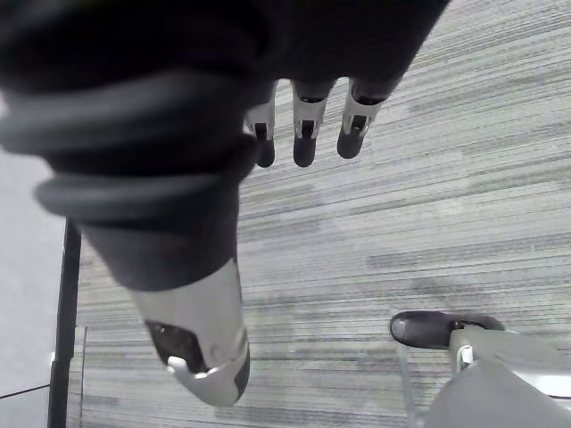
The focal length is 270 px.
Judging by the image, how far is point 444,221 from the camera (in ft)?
1.860

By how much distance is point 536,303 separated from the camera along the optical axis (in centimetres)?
48.4

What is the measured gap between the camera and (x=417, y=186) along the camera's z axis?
60.0cm

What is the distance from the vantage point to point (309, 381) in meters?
0.599

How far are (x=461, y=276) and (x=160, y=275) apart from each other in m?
0.620

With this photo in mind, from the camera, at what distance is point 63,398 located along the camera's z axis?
815 mm

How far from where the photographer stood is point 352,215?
0.640 metres

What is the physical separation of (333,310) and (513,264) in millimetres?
361

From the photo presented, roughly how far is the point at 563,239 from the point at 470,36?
1.656ft

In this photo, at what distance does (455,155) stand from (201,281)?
2.215 feet

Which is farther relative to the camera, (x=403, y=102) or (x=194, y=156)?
(x=403, y=102)

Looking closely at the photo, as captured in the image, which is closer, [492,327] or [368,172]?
[492,327]

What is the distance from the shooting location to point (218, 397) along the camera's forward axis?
163 mm

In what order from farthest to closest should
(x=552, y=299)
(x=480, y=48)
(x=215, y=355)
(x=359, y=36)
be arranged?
(x=480, y=48)
(x=552, y=299)
(x=215, y=355)
(x=359, y=36)

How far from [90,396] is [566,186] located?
4.388 ft

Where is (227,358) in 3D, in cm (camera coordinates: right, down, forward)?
(-2.7, 7.2, 14.4)

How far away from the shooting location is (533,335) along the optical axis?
477mm

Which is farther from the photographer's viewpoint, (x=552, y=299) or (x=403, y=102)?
(x=403, y=102)

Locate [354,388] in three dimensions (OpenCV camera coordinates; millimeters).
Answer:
(161, 347, 562)

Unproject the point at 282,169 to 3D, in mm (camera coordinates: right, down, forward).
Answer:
(12, -150, 747)

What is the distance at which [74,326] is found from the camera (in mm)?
888

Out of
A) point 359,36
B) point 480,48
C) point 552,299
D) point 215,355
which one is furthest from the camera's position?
point 480,48

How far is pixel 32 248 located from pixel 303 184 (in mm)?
849
